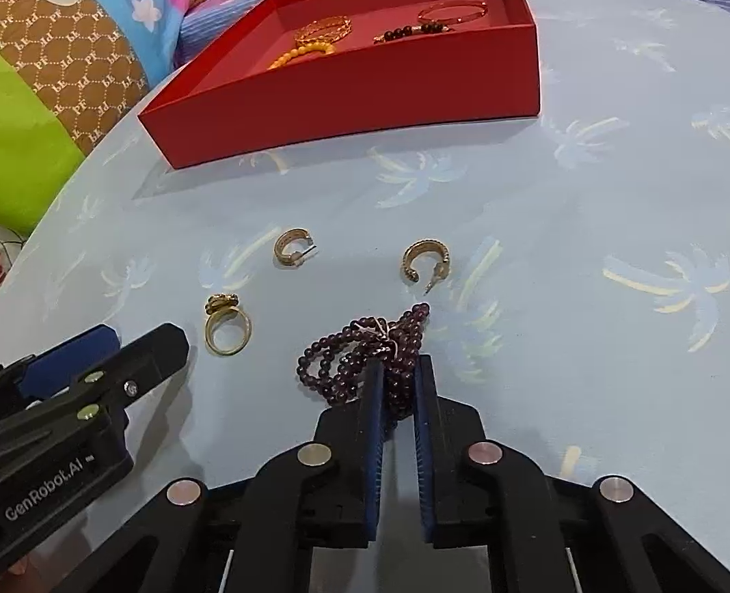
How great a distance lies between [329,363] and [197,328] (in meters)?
0.069

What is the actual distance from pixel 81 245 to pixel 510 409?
0.295 metres

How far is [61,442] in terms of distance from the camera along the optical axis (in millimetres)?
79

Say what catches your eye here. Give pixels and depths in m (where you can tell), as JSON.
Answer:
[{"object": "pale blue palm-print bench", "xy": [636, 233], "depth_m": 0.135}, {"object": "dark purple bead bracelet", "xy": [361, 355]}, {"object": "gold ring", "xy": [225, 324]}]

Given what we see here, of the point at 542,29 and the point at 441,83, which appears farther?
the point at 542,29

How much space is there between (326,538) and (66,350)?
0.156 m

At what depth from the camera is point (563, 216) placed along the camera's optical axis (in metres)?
0.150

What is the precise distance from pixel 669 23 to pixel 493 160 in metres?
0.240

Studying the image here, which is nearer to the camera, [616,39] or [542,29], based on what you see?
[616,39]

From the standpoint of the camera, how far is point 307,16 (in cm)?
36.7

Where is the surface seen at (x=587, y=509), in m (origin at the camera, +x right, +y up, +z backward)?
(0.041, -0.042, -0.066)

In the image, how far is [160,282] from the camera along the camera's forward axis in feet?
0.663

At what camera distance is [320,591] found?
0.103 metres

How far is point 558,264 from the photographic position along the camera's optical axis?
0.139 metres

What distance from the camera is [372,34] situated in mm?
314

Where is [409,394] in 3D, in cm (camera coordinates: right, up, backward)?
(1.3, -2.9, -12.4)

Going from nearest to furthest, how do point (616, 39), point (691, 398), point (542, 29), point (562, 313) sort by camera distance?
point (691, 398) < point (562, 313) < point (616, 39) < point (542, 29)

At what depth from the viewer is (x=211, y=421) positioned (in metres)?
0.148
